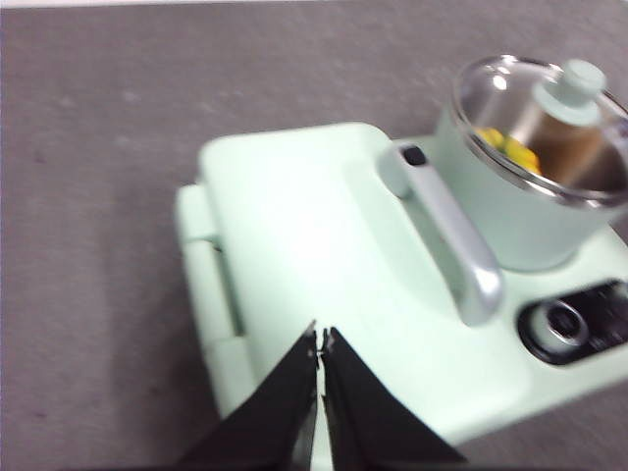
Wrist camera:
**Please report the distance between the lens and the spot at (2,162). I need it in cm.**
about 41.7 cm

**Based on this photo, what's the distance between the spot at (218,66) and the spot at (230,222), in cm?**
about 32.8 cm

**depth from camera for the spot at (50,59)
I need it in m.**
about 0.516 m

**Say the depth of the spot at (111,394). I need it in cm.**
about 31.3 cm

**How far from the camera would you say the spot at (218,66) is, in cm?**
about 56.0 cm

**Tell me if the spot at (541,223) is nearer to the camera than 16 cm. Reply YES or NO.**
NO

